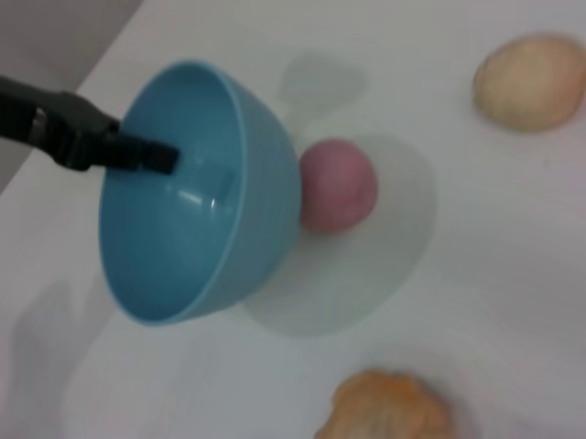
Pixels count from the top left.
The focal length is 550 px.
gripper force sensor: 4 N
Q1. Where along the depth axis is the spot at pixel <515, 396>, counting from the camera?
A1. 26.5 cm

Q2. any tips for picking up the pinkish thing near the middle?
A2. move whatever is leaning over it out of the way first, then grip it gently around its sides so it doesn't roll.

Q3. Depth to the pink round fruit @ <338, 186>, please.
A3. 34.1 cm

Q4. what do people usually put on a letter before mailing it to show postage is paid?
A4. a stamp

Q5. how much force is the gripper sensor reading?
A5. it's reading 4 N.

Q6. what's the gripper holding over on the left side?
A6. a blue bowl

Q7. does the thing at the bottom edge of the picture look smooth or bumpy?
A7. it looks bumpy and uneven, with a golden-brown surface.

